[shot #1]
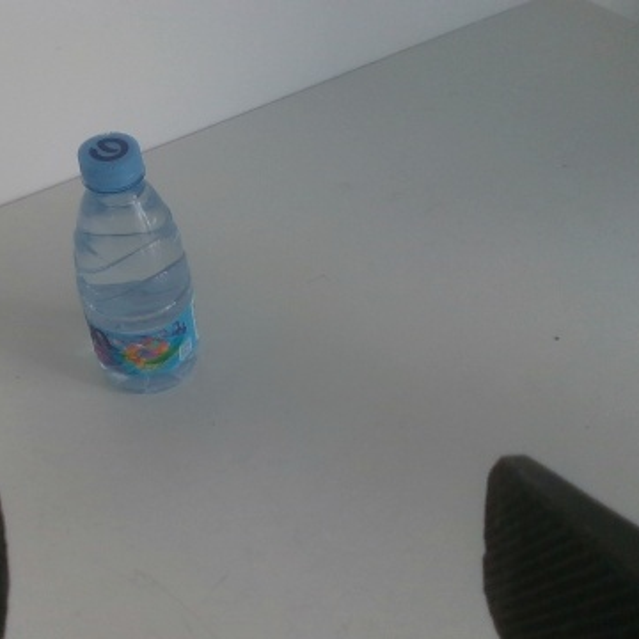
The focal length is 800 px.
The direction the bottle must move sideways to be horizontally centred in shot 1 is right.
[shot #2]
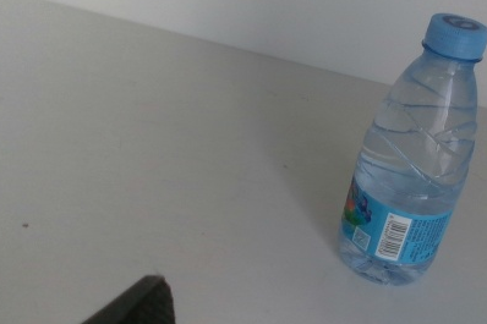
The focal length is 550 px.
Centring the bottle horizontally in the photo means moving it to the left.
